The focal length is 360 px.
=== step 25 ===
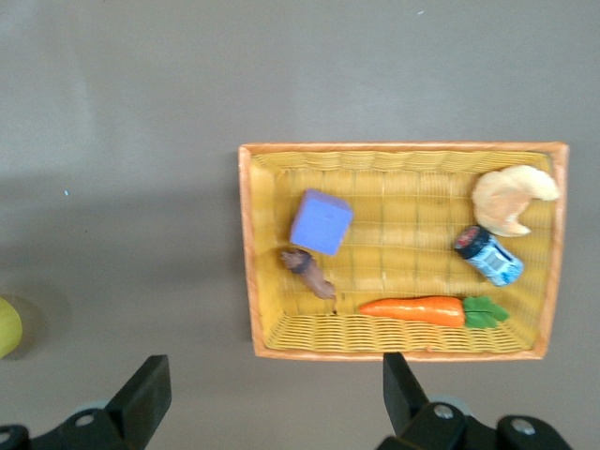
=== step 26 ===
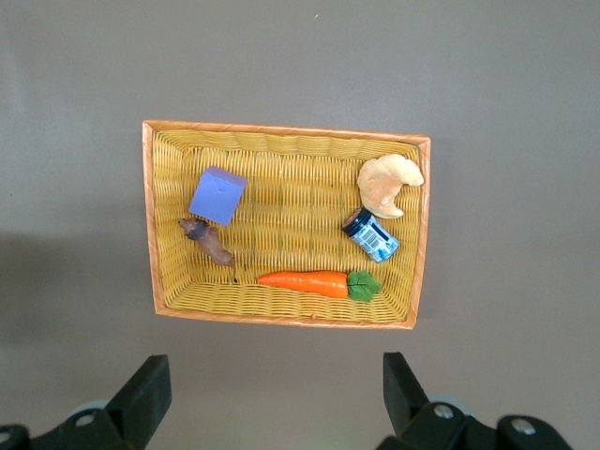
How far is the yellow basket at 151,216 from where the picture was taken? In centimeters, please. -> 50.7 centimeters or so.
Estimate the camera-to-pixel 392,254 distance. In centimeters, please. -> That's 53.6 centimeters.
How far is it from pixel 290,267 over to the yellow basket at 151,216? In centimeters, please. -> They're about 22.4 centimeters apart.
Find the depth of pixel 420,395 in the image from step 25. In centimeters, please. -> About 11.6 centimeters.
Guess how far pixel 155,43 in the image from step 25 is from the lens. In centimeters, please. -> About 48.1 centimeters.
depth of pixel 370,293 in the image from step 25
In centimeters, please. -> 53.1 centimeters.
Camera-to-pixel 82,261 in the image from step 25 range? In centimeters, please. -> About 54.5 centimeters from the camera.
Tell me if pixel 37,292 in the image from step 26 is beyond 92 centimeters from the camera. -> No
